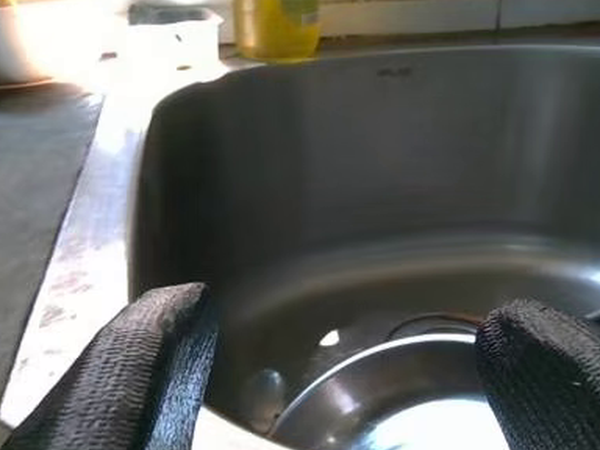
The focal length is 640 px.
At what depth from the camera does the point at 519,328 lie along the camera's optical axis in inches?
3.55

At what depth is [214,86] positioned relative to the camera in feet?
1.548

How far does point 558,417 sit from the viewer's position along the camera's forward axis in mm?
76

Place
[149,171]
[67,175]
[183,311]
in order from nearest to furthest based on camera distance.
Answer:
[183,311] → [67,175] → [149,171]

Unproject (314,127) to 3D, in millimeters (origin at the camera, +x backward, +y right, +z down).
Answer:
(-534, 13, -80)

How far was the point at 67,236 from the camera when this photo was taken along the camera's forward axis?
23.1cm

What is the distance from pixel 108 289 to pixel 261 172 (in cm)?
32.6

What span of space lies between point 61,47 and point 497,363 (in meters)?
0.441

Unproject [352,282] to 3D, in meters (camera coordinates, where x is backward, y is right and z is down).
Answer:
(-0.557, 0.046, 0.051)

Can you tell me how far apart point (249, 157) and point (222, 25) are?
0.417 ft

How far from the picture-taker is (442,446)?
1.076 ft

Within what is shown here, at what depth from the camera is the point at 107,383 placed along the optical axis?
6.8 cm

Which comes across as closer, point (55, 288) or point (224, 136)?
point (55, 288)

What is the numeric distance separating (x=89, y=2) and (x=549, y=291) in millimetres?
460

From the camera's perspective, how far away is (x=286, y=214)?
0.537m

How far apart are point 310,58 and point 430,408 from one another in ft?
0.990

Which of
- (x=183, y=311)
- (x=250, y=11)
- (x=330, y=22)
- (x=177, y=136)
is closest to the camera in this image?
(x=183, y=311)

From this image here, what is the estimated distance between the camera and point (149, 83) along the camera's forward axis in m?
0.452

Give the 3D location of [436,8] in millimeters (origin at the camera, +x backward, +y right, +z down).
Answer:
(-586, 124, -196)

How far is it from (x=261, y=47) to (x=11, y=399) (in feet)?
1.335

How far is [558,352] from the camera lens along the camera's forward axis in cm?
7.8

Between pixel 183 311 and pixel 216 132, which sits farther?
pixel 216 132
